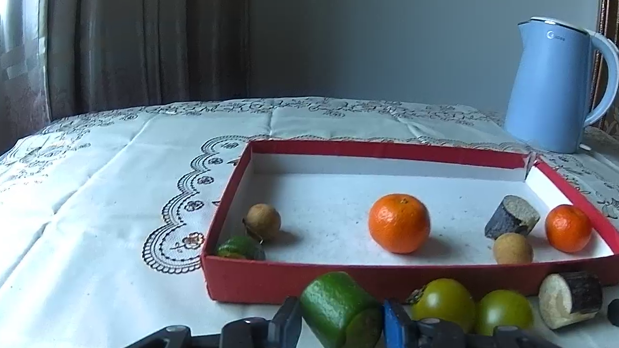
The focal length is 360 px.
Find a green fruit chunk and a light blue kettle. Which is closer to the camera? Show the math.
Green fruit chunk: at (344, 317), depth ≈ 13.6 cm
Light blue kettle: at (548, 106), depth ≈ 50.9 cm
Comparison: 13.6 < 50.9
Answer: green fruit chunk
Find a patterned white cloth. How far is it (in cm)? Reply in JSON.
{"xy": [89, 222], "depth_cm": 25.3}
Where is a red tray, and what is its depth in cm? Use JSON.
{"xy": [323, 188], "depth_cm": 32.7}
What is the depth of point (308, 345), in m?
0.178
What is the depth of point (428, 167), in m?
0.362
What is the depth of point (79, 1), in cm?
51.1
